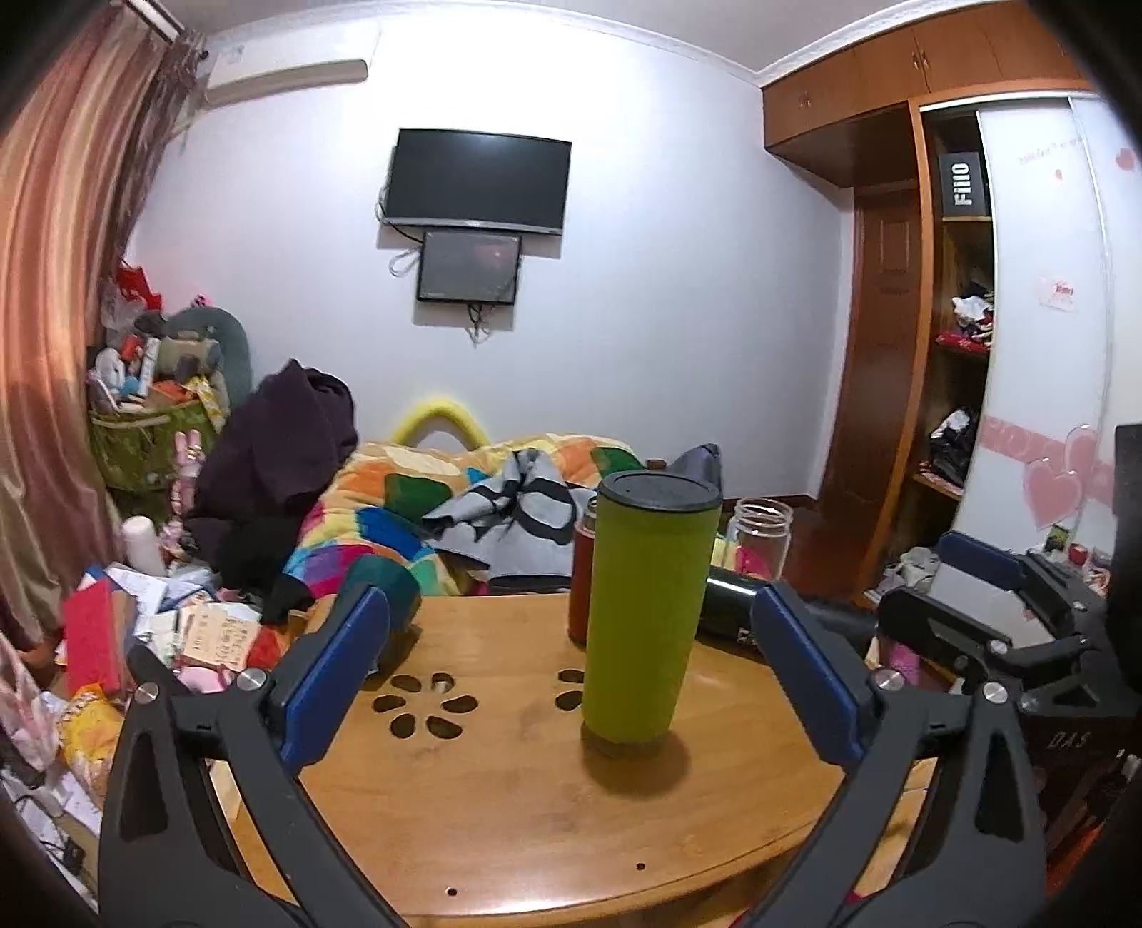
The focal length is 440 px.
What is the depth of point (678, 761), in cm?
23.7
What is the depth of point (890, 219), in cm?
169.8
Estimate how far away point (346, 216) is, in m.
1.444
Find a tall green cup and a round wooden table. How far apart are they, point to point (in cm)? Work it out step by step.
Tall green cup: pixel (648, 607), depth ≈ 21.0 cm
Round wooden table: pixel (499, 799), depth ≈ 20.2 cm
Offset across the image ≈ 15.1 cm
Depth offset = 21.0 − 20.2 = 0.8 cm
Distance = √(offset across the image² + depth offset²) = √(15.1² + 0.8²) = 15.1 cm
